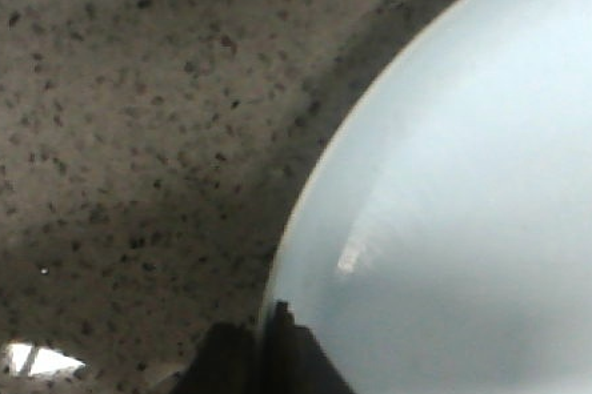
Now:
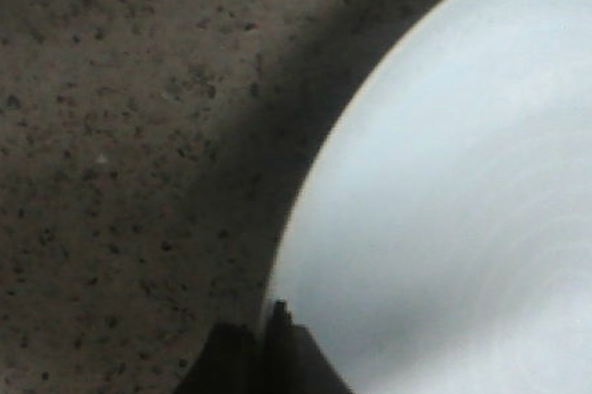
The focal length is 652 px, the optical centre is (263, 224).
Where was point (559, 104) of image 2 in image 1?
out of view
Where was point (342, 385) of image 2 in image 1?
on the gripper
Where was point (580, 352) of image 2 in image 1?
out of view
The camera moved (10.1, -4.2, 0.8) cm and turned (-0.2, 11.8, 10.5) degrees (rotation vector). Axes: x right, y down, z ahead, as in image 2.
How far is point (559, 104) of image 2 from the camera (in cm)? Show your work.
In image 1: out of view, so can't triangulate
Depth ~ 16.1 cm
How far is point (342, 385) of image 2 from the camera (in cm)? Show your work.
In image 1: it moves with the camera, so can't triangulate
Depth ~ 9.7 cm
